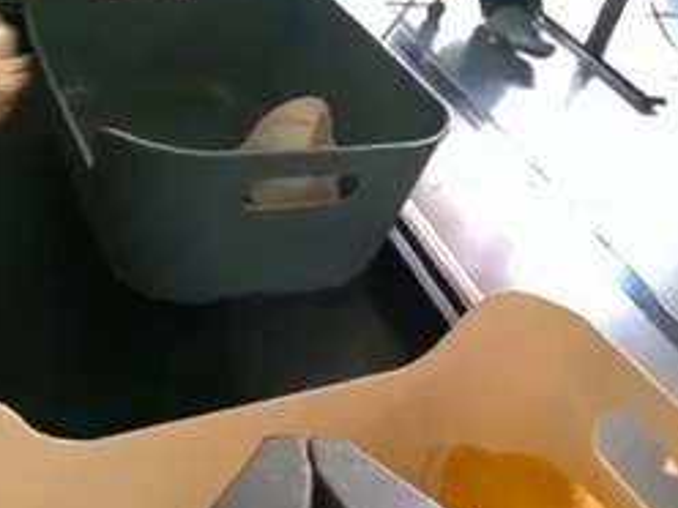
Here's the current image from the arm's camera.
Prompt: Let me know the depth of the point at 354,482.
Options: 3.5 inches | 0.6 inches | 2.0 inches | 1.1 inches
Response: 3.5 inches

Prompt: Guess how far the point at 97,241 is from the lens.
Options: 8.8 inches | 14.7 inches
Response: 14.7 inches

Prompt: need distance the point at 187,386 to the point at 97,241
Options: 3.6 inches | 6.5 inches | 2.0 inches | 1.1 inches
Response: 3.6 inches

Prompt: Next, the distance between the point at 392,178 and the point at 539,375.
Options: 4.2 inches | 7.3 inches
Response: 4.2 inches

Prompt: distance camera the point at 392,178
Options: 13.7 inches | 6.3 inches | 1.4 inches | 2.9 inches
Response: 13.7 inches

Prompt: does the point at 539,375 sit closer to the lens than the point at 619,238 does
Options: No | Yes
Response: Yes

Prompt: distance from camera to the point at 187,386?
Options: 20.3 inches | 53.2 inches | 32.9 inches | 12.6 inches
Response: 12.6 inches

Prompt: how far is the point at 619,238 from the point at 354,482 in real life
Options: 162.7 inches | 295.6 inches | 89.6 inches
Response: 89.6 inches

